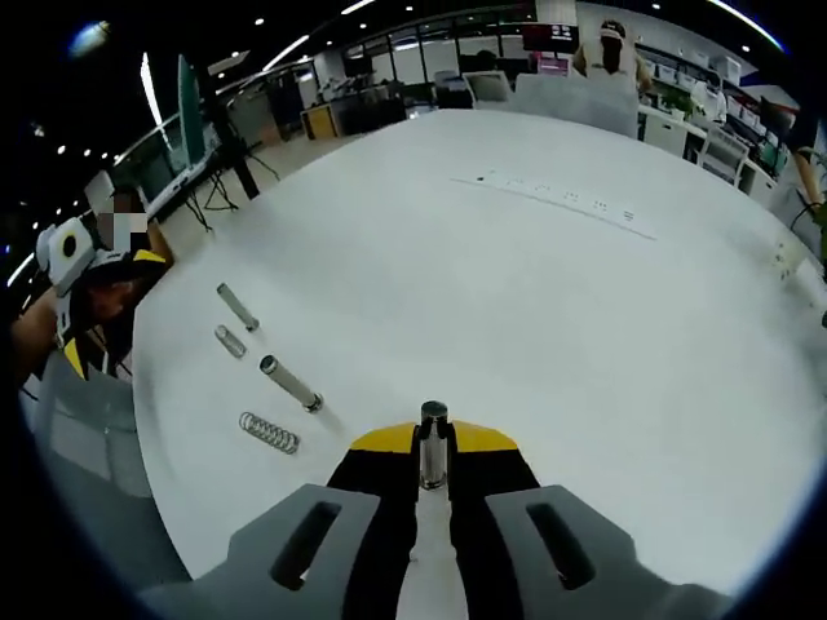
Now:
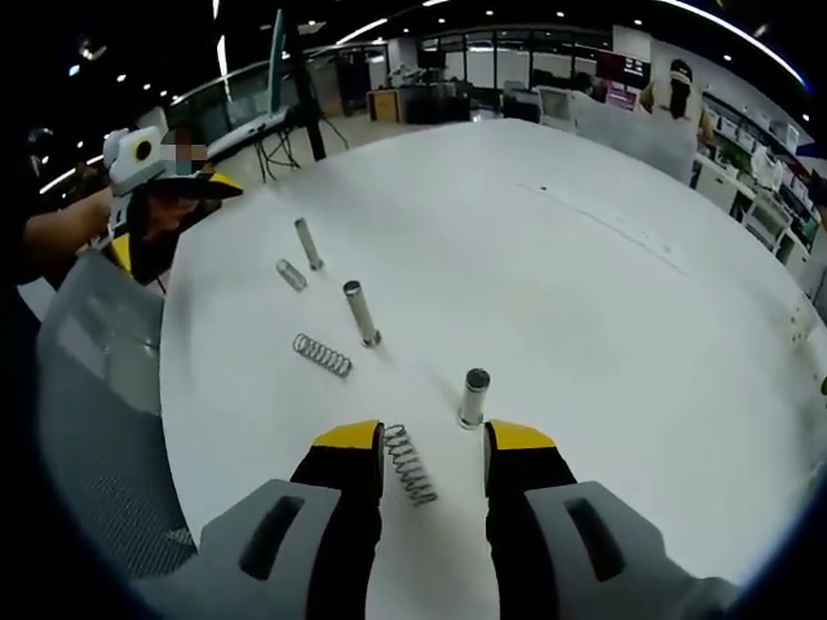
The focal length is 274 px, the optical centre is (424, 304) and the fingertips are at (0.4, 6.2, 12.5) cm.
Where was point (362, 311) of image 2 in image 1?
[290, 381]
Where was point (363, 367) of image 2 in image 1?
[310, 437]
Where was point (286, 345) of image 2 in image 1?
[236, 424]
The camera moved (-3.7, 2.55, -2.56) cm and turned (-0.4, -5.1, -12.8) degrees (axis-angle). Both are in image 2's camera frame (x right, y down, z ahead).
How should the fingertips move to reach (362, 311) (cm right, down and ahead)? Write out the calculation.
In image 1: (290, 381)
Lens distortion: too large to triangulate
Depth ~ 18.1 cm
Right of the camera = (x - centre x) * depth / focal length = (362 - 424) * 18.1 / 274 = -4.1 cm
Down from the camera = (y - centre y) * depth / focal length = (311 - 304) * 18.1 / 274 = 0.5 cm
From the fingertips = (right, down, depth) - fingertips = (-4.1, 0.5, 18.1) - (0.4, 6.2, 12.5) = (-4.5, -5.7, 5.6) cm
If I closed now, would that point be between the fingertips? no
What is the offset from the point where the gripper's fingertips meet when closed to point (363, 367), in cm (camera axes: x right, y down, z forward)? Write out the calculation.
In image 1: (310, 437)
Lens distortion: too large to triangulate
Depth ~ 19.5 cm
Right of the camera ~ -4.5 cm
Down from the camera ~ 4.7 cm
From the fingertips = (right, down, depth) - fingertips = (-4.5, 4.7, 19.5) - (0.4, 6.2, 12.5) = (-4.9, -1.5, 7.0) cm
If I closed now, would that point be between the fingertips? no
